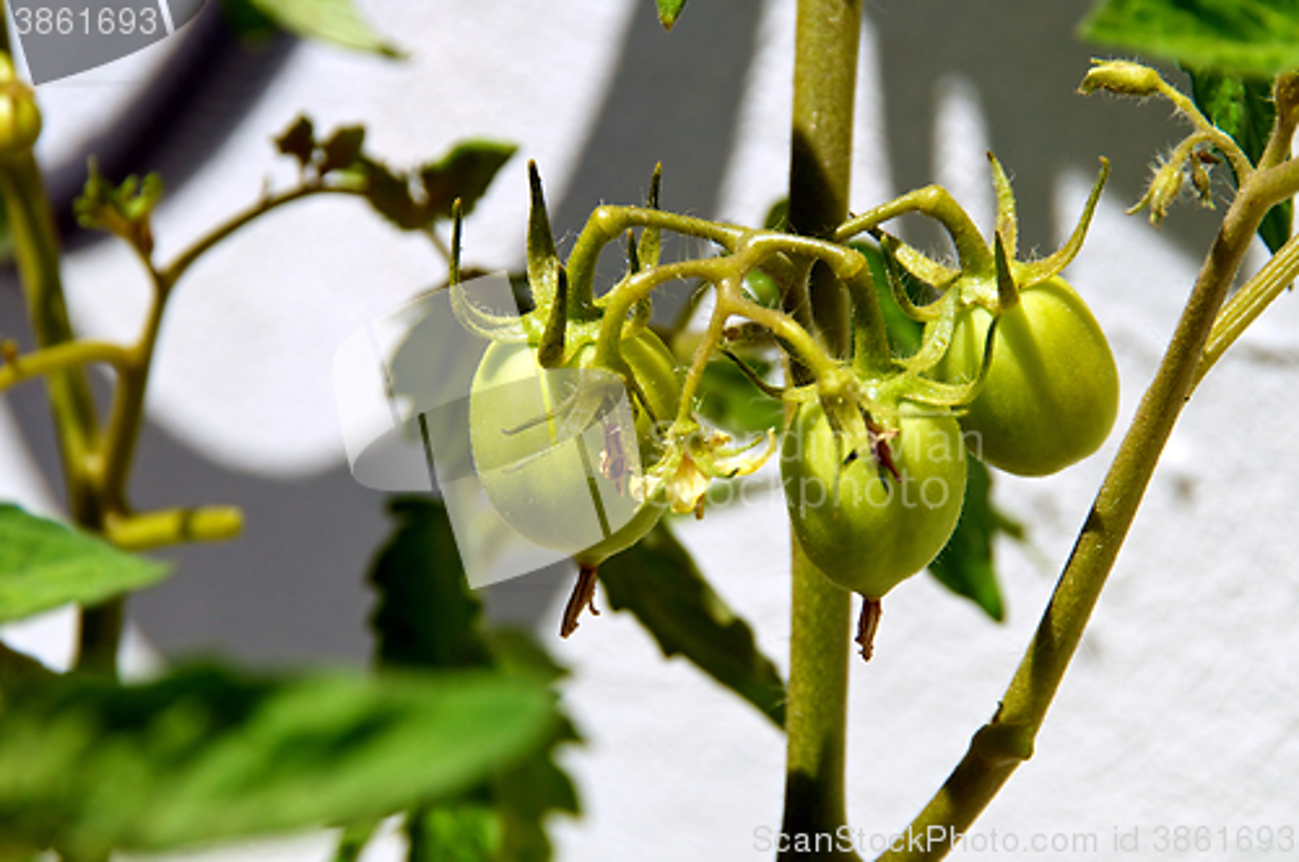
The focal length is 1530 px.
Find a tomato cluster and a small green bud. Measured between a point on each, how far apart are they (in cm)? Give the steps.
Tomato cluster: pixel (843, 419), depth: about 21.4 cm
Small green bud: pixel (1121, 79), depth: about 25.2 cm
Difference in the image plane: about 7.5 cm
Depth difference = 25.2 - 21.4 = 3.8 cm
Distance = sqrt(difference in the image plane^2 + depth difference^2) = sqrt(7.5^2 + 3.8^2) = 8.4 cm
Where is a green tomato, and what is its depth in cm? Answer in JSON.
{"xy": [567, 445], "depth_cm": 22.7}
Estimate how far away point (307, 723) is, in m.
0.139
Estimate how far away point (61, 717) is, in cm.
14.6
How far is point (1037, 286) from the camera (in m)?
0.243
